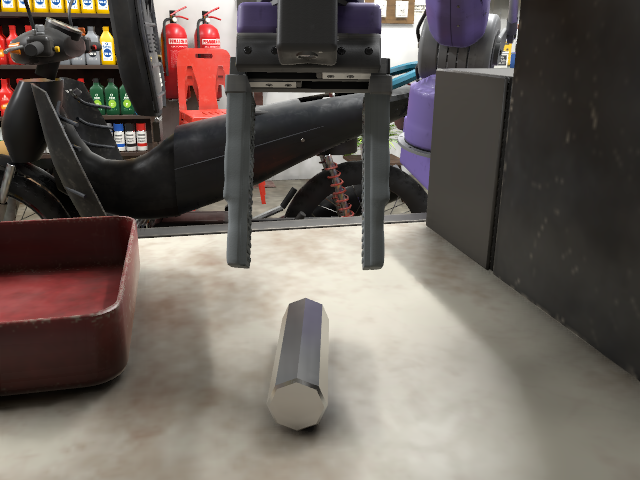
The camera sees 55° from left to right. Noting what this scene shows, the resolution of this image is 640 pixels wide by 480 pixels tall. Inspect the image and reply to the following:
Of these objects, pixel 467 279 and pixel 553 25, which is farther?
pixel 467 279

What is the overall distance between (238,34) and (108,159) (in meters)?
1.817

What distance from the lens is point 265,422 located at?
31.2 centimetres

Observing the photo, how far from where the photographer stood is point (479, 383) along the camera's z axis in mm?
349

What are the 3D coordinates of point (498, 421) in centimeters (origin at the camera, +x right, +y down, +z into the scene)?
(9.2, 9.3, 31.4)

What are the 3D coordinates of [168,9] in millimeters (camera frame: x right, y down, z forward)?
(-986, -1500, 3984)

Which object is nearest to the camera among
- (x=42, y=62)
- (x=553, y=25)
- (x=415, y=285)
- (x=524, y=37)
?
(x=553, y=25)

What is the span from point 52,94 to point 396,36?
3.028 m

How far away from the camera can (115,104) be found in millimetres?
3786

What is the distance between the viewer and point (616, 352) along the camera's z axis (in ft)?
1.207

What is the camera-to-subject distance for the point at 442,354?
381 mm

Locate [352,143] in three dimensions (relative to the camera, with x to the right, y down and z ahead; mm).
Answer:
(107, -317, 2013)

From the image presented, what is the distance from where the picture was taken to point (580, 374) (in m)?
0.360

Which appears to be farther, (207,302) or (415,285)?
(415,285)

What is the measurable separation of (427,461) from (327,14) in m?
0.228

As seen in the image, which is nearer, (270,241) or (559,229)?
(559,229)

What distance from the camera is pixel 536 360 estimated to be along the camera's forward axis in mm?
375

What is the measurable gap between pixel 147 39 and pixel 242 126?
162.2 centimetres

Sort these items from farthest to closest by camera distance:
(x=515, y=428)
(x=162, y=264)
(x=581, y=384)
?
(x=162, y=264), (x=581, y=384), (x=515, y=428)

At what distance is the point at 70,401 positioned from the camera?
328 millimetres

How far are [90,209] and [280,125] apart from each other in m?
0.628

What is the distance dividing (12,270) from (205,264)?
15.4 cm

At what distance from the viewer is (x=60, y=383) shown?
0.333 meters
